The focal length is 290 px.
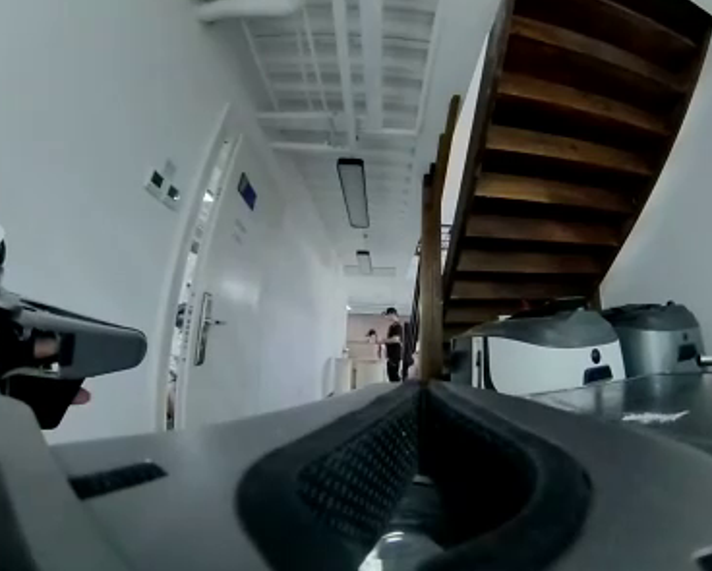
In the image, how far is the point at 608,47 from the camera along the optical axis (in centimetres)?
77.7

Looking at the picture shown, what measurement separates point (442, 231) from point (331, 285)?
2.503 meters

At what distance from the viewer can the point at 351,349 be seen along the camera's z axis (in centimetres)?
429.1

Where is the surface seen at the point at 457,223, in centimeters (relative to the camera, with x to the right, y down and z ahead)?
(58.3, -35.6, 159.6)

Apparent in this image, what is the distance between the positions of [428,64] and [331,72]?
2.165ft

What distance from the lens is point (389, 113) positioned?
1.868m

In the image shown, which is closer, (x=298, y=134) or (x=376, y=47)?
(x=376, y=47)

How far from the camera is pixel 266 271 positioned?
2.176 metres

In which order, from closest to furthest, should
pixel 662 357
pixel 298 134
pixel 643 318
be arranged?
pixel 662 357 < pixel 643 318 < pixel 298 134

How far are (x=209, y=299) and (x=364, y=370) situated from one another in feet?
9.779

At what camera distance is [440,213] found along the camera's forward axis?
6.761 ft

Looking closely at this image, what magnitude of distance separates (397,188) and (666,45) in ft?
8.315

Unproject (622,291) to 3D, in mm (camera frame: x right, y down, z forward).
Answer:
(1839, 107, 1530)

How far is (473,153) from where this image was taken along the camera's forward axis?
1.289 metres

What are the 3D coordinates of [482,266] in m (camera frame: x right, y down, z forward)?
(0.818, -0.113, 1.777)

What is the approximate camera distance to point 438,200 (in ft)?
6.593

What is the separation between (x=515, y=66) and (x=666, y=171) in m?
1.189

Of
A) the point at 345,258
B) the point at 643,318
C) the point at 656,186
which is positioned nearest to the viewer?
the point at 643,318

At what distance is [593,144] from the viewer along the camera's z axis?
1.157m

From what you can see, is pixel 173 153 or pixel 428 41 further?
pixel 428 41

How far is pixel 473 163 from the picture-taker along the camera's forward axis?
51.06 inches

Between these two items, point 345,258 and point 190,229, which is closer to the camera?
point 190,229

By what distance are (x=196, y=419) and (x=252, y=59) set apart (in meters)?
1.947
